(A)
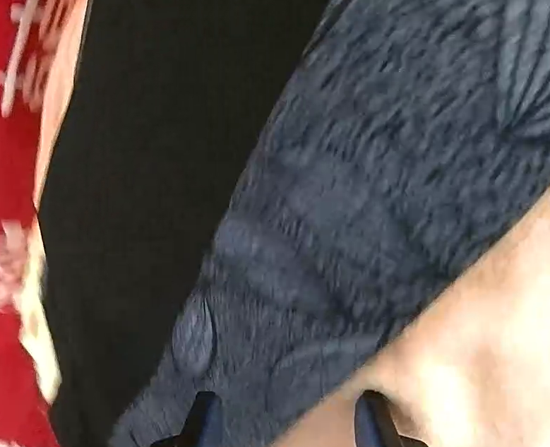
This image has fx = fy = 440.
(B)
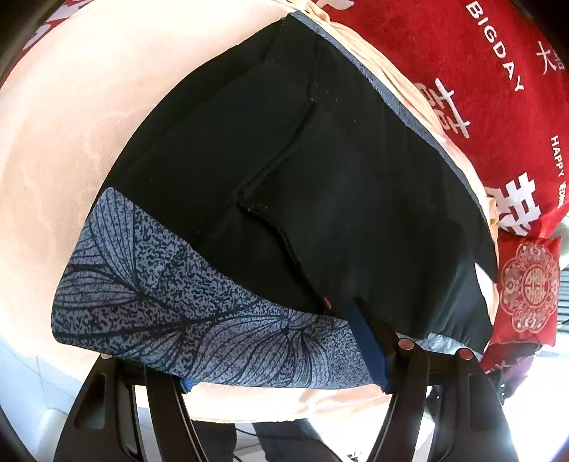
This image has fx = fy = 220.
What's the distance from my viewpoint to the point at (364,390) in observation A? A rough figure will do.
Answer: 116 mm
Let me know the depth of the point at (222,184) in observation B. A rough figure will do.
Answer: 107 mm
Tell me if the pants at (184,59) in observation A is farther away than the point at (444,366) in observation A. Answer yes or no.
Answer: Yes
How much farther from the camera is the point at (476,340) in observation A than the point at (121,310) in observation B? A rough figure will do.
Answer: 31 mm
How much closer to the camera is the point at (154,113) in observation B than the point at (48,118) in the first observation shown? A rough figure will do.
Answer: 331 mm
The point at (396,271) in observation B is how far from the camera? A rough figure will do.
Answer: 181 mm
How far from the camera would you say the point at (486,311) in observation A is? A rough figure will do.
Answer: 96 mm
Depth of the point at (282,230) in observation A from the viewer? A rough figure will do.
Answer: 131 mm
